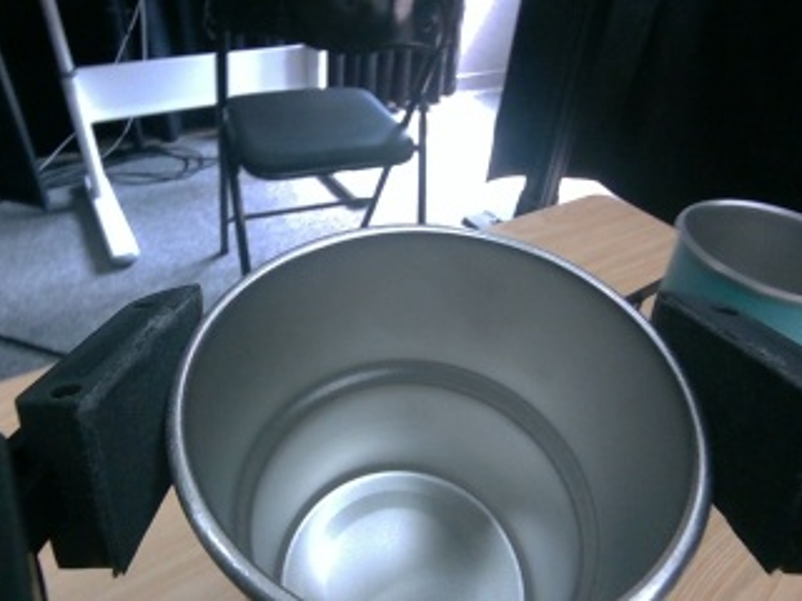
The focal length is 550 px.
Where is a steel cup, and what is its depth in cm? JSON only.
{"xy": [432, 414], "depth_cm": 11.5}
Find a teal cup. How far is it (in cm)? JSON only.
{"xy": [778, 266], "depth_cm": 28.3}
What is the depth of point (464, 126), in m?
2.374
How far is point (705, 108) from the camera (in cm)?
131.2
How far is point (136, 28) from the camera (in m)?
1.734
